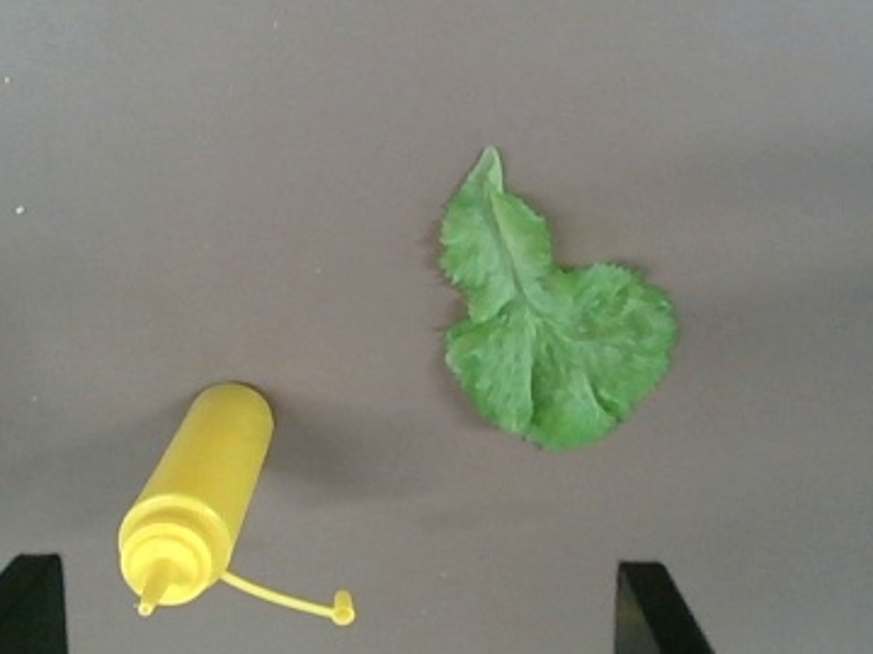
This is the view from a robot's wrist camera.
If a sheet slid horizontally across the camera's lens and covered the green lettuce leaf before the yellow squeeze bottle located at (180, 529), which side did it come in from, left or right? Return JSON.
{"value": "right"}
Suppose the picture is shown in a mirror. Does the yellow squeeze bottle located at (180, 529) then appear on the left? Return JSON.
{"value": "no"}
